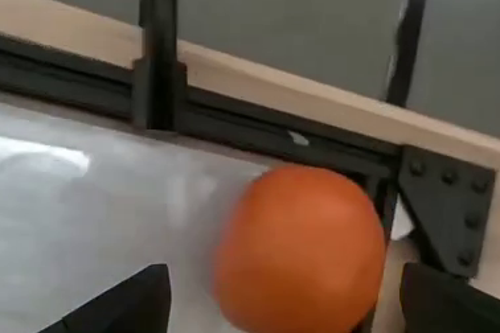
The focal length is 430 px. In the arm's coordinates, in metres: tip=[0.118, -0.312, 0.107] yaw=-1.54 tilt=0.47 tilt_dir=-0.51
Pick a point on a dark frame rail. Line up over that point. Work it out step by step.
Dark frame rail: pixel (155, 64)
Going straight down, the gripper lands at: (232, 261)
Gap right in the picture ≈ -0.031 m
Gap up in the picture ≈ 0.082 m
Picture right, in the arm's axes = (cos(yaw), sin(yaw)) = (cos(-1.54), sin(-1.54)) = (0.031, -1.000)
Picture up, in the arm's axes = (-sin(yaw), cos(yaw)) = (1.000, 0.031)
Move = gap right · picture right + gap up · picture up = -0.031 · (0.031, -1.000) + 0.082 · (1.000, 0.031) = (0.081, 0.034) m
Goal = tip + move = (0.118, -0.312) + (0.081, 0.034) = (0.199, -0.278) m
Distance to move = √(0.081² + 0.034²) = 0.088 m
Lined up already (within 0.02 m)? 0.088 ≥ 0.02, so no
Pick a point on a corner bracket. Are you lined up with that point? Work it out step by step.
Corner bracket: pixel (446, 216)
Going straight down, the gripper lands at: (232, 261)
Gap right in the picture ≈ 0.122 m
Gap up in the picture ≈ 0.020 m
Picture right, in the arm's axes = (cos(yaw), sin(yaw)) = (cos(-1.54), sin(-1.54)) = (0.031, -1.000)
Picture up, in the arm's axes = (-sin(yaw), cos(yaw)) = (1.000, 0.031)
Move = gap right · picture right + gap up · picture up = 0.122 · (0.031, -1.000) + 0.020 · (1.000, 0.031) = (0.024, -0.121) m
Goal = tip + move = (0.118, -0.312) + (0.024, -0.121) = (0.142, -0.433) m
Distance to move = √(0.024² + (-0.121)²) = 0.123 m
Lined up (within 0.02 m)? 0.123 ≥ 0.02, so no
